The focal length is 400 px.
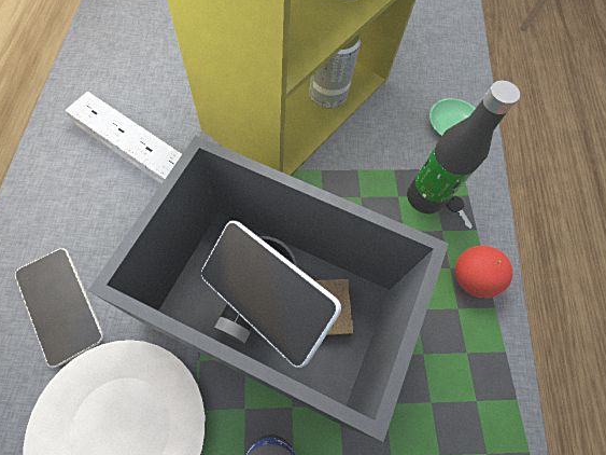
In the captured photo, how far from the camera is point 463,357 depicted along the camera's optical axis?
537mm

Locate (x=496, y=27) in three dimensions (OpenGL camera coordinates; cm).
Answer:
(79.8, 82.4, -167.8)

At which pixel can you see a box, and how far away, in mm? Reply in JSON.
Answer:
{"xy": [124, 136], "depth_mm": 596}

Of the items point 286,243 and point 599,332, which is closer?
point 286,243

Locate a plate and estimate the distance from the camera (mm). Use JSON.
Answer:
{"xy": [116, 423], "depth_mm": 470}

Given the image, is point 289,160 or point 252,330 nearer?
point 252,330

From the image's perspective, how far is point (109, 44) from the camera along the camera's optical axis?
71.4 cm

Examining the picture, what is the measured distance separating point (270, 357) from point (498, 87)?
0.410 metres

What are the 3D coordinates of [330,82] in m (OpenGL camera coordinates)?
(0.043, 0.225, -0.619)

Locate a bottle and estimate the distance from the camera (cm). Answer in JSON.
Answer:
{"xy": [461, 150], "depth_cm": 48.3}

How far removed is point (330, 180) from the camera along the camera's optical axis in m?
0.632

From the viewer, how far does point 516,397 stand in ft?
1.711

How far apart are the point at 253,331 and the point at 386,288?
0.640 feet

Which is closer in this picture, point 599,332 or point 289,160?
point 289,160

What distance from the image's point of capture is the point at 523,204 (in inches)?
52.96

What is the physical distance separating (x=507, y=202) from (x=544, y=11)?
1.570 meters

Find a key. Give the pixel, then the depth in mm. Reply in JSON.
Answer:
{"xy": [457, 208], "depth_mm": 623}

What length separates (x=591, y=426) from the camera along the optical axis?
1083mm

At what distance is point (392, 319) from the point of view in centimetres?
45.6

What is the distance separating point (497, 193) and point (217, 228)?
444 millimetres

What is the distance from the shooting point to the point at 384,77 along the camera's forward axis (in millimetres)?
709
